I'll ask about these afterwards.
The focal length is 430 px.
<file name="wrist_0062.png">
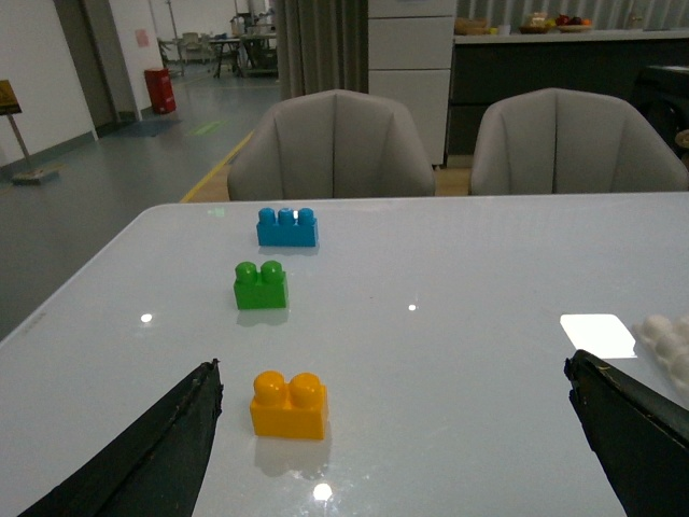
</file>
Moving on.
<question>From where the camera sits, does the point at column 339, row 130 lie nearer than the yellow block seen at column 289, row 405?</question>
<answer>No.</answer>
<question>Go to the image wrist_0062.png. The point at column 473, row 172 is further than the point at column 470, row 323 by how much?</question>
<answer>44.6 cm.</answer>
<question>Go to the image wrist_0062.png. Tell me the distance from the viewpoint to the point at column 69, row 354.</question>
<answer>Its depth is about 50.1 cm.</answer>
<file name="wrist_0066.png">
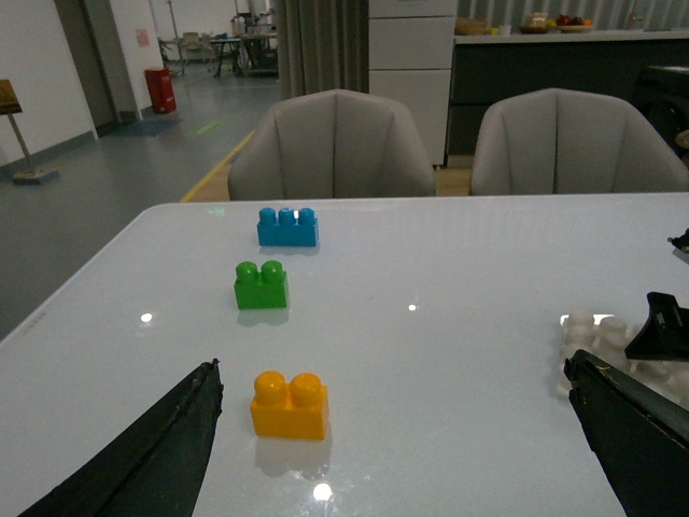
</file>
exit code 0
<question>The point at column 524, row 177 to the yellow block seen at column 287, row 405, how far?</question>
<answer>Close to 88.8 cm.</answer>
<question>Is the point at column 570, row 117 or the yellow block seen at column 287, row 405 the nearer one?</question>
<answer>It looks like the yellow block seen at column 287, row 405 is nearer.</answer>
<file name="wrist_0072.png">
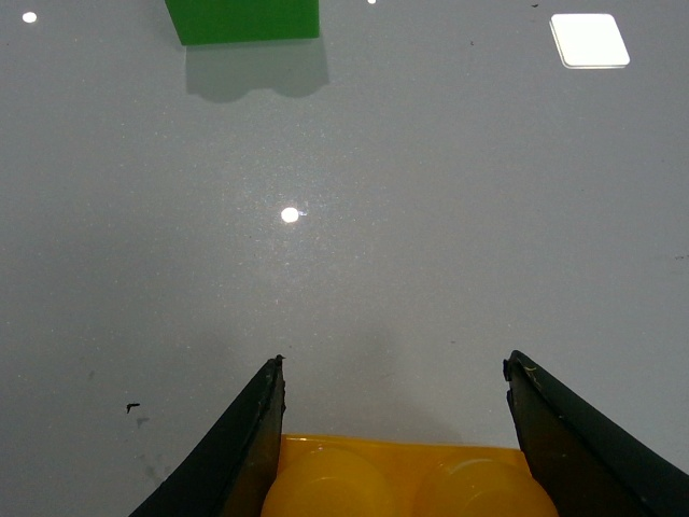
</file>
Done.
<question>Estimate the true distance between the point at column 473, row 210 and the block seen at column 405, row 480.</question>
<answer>11.5 cm or so.</answer>
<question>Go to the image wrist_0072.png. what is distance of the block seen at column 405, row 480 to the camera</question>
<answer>That's 8.0 cm.</answer>
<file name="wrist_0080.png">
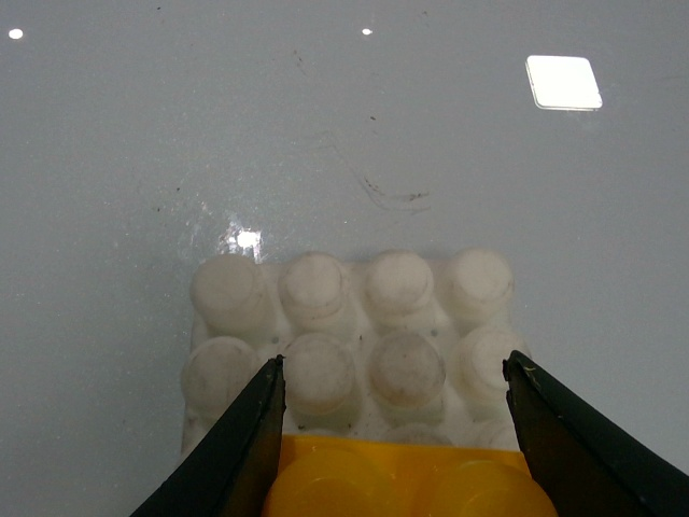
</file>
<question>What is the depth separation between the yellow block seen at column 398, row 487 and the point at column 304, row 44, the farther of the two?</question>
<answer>17.0 cm.</answer>
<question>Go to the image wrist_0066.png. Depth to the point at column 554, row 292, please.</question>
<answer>Looks like 57.4 cm.</answer>
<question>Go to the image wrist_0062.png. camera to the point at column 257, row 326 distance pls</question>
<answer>Somewhere near 53.2 cm.</answer>
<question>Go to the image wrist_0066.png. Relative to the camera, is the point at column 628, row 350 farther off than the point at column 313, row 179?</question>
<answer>No.</answer>
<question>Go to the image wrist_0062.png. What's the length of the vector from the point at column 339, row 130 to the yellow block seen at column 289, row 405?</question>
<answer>I get 77.5 cm.</answer>
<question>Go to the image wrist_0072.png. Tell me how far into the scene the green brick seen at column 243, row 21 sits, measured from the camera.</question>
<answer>I'd estimate 18.6 cm.</answer>
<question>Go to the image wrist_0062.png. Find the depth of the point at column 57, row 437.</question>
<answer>39.8 cm, roughly.</answer>
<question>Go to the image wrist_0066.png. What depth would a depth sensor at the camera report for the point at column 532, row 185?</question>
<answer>104.3 cm.</answer>
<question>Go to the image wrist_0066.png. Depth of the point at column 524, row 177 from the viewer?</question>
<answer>103.5 cm.</answer>
